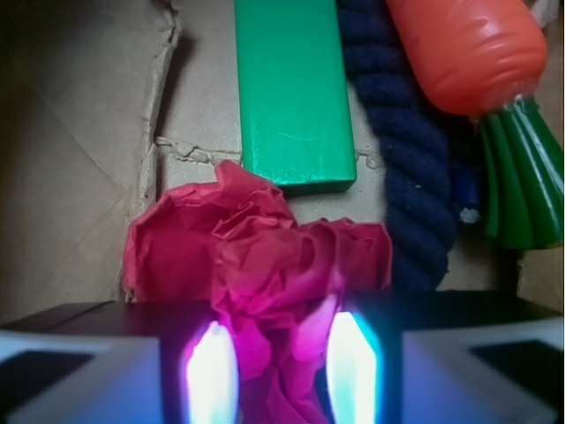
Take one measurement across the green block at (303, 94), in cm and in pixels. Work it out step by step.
Actual span ≈ 2.9 cm
Edges: (240, 98), (346, 92)
Span in pixels = √((346 − 240)² + (98 − 92)²) = 106 px
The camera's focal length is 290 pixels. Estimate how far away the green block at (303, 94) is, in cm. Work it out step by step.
Depth = focal length × actual span ÷ span in pixels = 290 × 2.9 ÷ 106 = 7.9 cm
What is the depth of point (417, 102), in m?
0.073
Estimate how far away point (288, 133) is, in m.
0.079
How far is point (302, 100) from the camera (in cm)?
7.9
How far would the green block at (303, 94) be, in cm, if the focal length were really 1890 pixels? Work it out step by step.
Depth = focal length × actual span ÷ span in pixels = 1890 × 2.9 ÷ 106 = 51.7 cm
